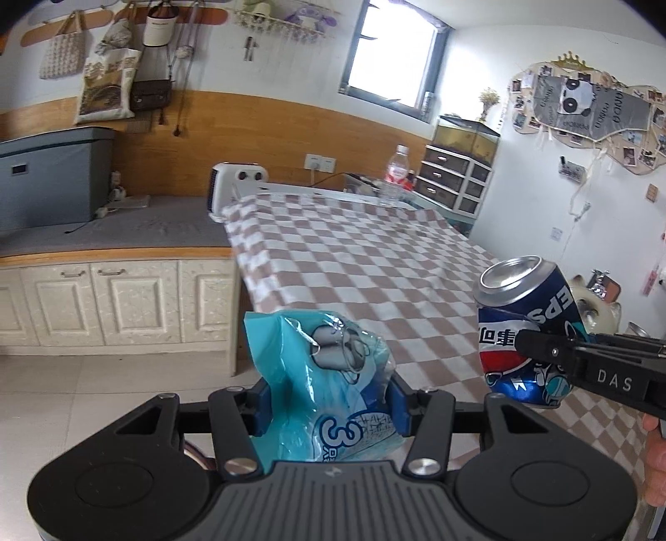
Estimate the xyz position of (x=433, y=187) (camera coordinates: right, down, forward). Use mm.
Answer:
(518, -602, 1463)

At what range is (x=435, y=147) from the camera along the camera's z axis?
4.637 feet

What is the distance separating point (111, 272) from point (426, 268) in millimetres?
1023

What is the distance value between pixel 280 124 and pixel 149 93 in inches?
27.11

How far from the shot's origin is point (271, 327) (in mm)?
136

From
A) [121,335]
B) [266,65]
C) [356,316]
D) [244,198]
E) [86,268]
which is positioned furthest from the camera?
[266,65]

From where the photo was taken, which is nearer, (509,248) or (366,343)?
(366,343)

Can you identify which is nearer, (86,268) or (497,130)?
(86,268)

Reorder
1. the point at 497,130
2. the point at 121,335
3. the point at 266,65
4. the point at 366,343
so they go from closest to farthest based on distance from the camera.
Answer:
the point at 366,343
the point at 121,335
the point at 266,65
the point at 497,130

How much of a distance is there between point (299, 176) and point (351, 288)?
1.32m

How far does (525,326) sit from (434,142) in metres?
1.61

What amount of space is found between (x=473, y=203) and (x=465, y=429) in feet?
5.19

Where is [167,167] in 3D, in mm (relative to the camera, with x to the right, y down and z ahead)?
(-801, -663, 1255)

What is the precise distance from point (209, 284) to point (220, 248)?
0.17 metres

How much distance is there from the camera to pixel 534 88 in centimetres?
99.5

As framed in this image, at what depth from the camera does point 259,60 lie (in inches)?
44.74

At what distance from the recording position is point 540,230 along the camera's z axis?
3.782 feet

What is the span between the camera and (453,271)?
623 mm

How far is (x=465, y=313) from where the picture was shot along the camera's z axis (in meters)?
0.46

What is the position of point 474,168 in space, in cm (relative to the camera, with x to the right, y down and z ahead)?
(68.5, -65.6, 128.8)

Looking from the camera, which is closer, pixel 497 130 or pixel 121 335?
pixel 121 335

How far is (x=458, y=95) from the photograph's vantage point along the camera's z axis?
4.750 ft

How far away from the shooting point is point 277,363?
13.1 centimetres
